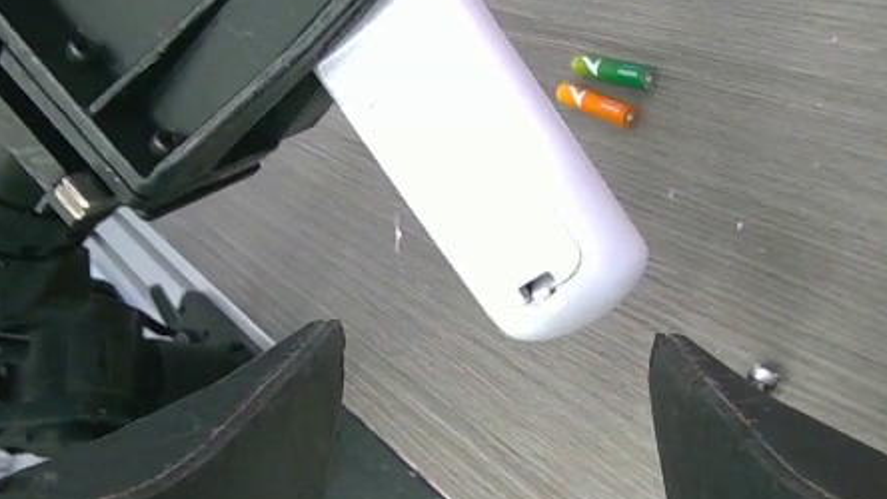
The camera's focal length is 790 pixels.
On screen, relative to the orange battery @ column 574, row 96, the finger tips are lower.
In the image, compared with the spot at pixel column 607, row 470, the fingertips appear higher.
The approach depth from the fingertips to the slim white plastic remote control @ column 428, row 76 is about 6.6 centimeters.
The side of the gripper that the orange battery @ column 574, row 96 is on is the right.
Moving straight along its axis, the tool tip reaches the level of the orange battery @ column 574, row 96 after 20.1 centimeters.
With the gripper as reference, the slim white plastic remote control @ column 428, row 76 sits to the left.
